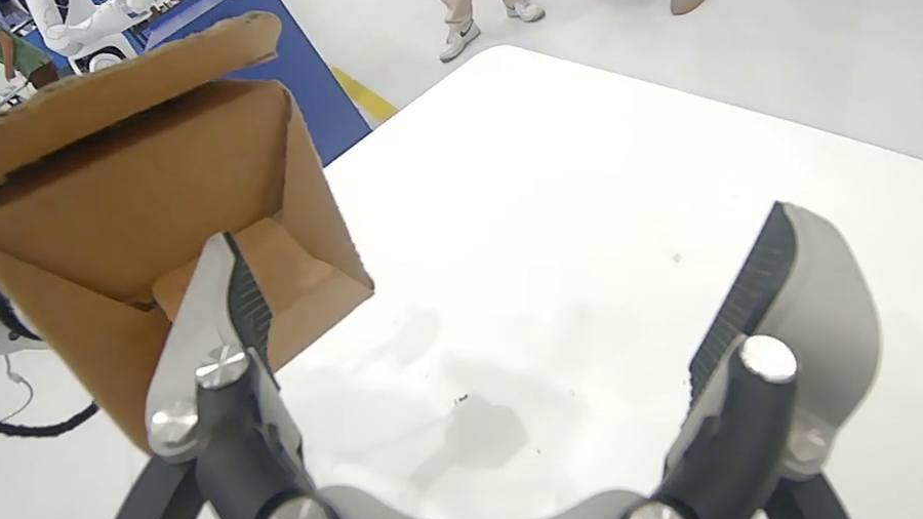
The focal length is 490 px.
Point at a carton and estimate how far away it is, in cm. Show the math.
Position in the image: (130, 187)
Endpoints: (18, 308), (320, 162)
Apparent span = √((320 - 18)² + (308 - 162)²) = 335 px
Real span ≈ 8.6 cm
Distance from the camera = focal length · real span / apparent span = 490 · 8.6 / 335 = 12.6 cm
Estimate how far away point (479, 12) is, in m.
2.848
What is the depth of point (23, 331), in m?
0.238
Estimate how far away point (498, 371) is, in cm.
39.6
